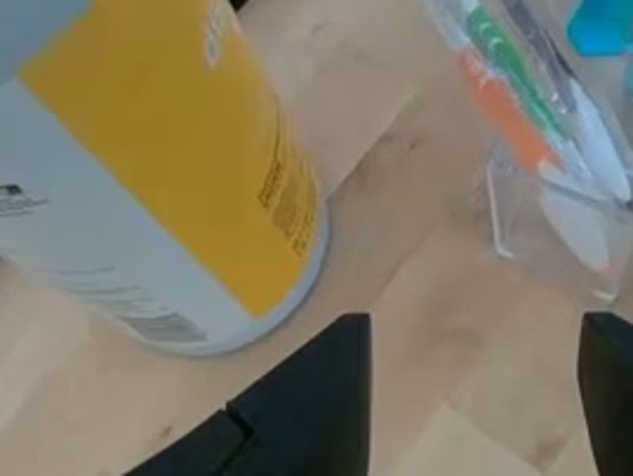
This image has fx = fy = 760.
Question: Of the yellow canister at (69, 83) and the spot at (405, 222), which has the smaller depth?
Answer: the yellow canister at (69, 83)

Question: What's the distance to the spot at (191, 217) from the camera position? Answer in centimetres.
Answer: 23.3 cm

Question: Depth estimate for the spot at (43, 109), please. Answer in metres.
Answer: 0.171 m

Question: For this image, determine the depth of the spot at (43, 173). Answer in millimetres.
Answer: 187 mm

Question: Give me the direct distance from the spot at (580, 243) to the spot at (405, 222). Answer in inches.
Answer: 3.0 in

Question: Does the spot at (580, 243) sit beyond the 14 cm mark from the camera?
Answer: yes

